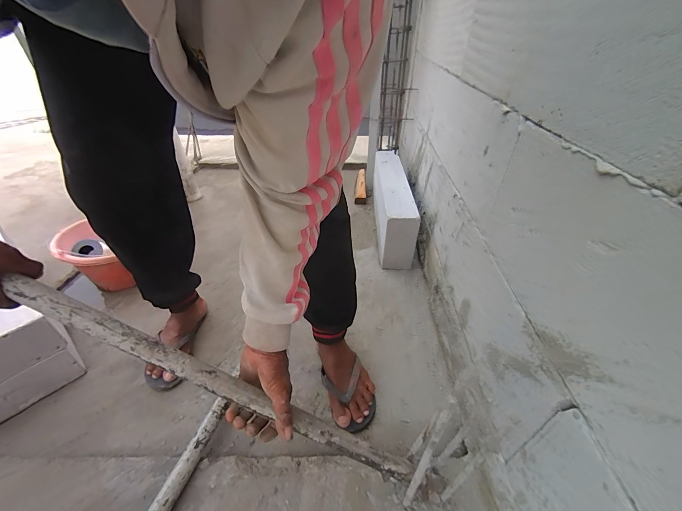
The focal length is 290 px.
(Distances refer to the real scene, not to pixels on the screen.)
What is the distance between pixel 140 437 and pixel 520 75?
3.035 ft

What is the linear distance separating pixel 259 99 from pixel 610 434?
0.409 meters

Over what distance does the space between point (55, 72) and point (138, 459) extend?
65.2 cm

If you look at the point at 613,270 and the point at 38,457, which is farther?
the point at 38,457

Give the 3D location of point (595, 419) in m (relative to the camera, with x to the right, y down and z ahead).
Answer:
(0.241, 0.155, 0.278)

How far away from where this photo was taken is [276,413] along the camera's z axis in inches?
15.70

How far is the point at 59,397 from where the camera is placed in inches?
25.87

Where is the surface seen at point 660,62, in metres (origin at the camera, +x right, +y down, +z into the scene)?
(0.247, -0.149, 0.227)

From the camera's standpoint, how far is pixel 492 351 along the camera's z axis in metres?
0.485

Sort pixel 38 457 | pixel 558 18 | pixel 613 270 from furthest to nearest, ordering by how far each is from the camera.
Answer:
pixel 38 457
pixel 558 18
pixel 613 270

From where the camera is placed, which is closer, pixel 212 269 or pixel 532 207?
pixel 532 207

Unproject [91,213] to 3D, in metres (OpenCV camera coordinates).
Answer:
(-0.413, -0.070, 0.488)

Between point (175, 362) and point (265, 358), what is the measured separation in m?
0.116

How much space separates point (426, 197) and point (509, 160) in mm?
523

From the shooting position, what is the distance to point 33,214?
1.344 metres

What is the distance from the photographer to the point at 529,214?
0.394 m

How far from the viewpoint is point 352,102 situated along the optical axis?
0.251m

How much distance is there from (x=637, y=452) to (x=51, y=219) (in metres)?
1.984

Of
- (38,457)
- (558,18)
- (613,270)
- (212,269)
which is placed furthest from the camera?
(212,269)

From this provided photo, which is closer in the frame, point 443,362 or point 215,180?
point 443,362

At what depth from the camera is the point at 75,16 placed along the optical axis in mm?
168

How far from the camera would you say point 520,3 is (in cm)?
42.8

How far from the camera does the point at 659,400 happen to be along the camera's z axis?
0.222m
